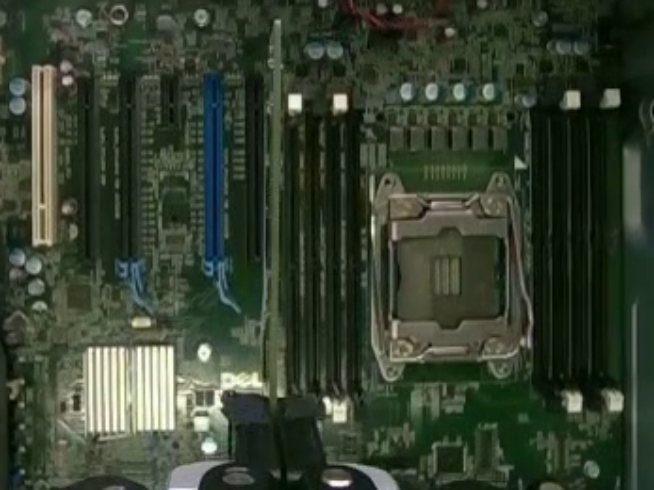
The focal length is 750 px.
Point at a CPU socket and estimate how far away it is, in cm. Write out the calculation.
Location: (447, 270)
Opposite edges: (450, 195), (450, 360)
Apparent size = 360 − 195 = 165 px
Physical size ≈ 8.2 cm
Depth = focal length × physical size / apparent size = 750 × 8.2 / 165 = 37.3 cm
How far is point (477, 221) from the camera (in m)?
0.366
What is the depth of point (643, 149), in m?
0.363
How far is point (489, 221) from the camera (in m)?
0.365
